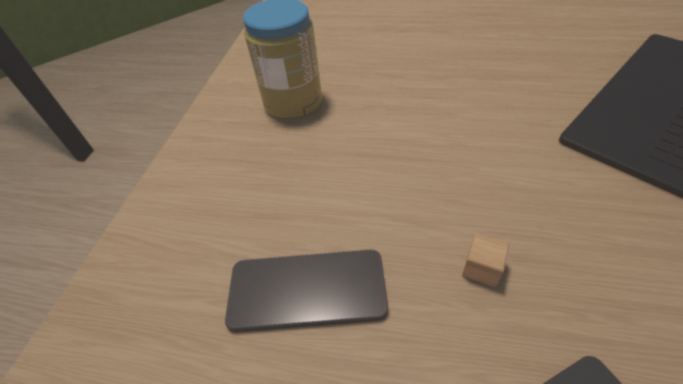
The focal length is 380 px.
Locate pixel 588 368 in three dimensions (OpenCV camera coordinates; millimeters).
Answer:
(196, 140, 304)

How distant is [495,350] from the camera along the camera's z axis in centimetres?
32.6

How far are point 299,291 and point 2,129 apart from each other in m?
2.546

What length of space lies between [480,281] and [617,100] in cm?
34.3

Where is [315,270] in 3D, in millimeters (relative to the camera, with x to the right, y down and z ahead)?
(-25, 78, 378)

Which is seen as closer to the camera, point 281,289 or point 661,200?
point 281,289

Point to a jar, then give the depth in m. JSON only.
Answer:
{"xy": [283, 57], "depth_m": 0.470}

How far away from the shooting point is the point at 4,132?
2084 millimetres

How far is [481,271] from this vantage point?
0.353m

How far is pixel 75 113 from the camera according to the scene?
215.1cm

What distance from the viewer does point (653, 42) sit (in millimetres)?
592

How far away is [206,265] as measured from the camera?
1.311 feet

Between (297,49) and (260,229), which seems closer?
(260,229)

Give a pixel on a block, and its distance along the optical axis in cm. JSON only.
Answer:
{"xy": [485, 260], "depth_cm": 34.6}

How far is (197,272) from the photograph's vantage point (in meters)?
0.395

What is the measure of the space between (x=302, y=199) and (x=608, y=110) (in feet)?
1.345

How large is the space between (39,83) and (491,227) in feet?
6.357

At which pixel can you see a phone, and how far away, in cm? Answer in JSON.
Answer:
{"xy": [306, 291], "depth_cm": 36.4}

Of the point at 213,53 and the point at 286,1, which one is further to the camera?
the point at 213,53

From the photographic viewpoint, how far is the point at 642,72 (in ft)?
1.787
